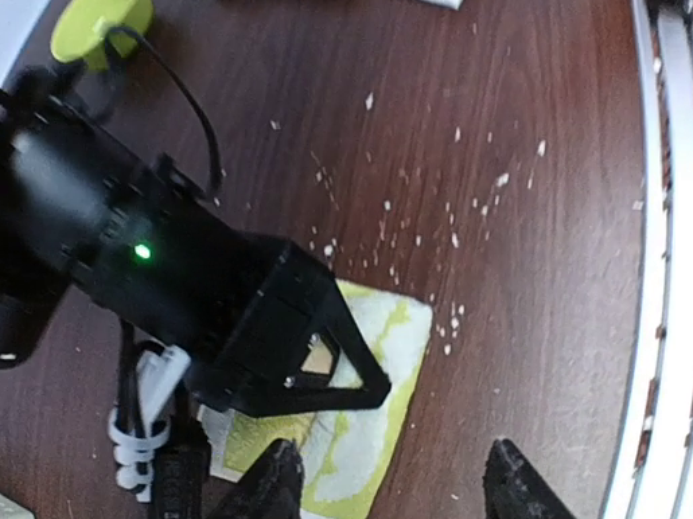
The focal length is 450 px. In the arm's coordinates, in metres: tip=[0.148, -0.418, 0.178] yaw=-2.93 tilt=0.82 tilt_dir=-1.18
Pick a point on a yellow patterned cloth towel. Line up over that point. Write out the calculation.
Yellow patterned cloth towel: at (345, 447)
Where the gripper would land: (443, 426)
Gap right in the picture ~ -0.053 m
Gap up in the picture ~ -0.012 m
Picture right, in the arm's axes = (cos(yaw), sin(yaw)) = (cos(-2.93), sin(-2.93)) = (-0.978, -0.210)
Picture up, in the arm's axes = (-sin(yaw), cos(yaw)) = (0.210, -0.978)
Move = gap right * picture right + gap up * picture up = -0.053 * (-0.978, -0.210) + (-0.012) * (0.210, -0.978) = (0.049, 0.023) m
Target = tip + move = (0.148, -0.418) + (0.049, 0.023) = (0.197, -0.395) m
Distance to move = sqrt(0.049**2 + 0.023**2) = 0.054 m
Lined up already (within 0.02 m)? 0.054 >= 0.02, so no
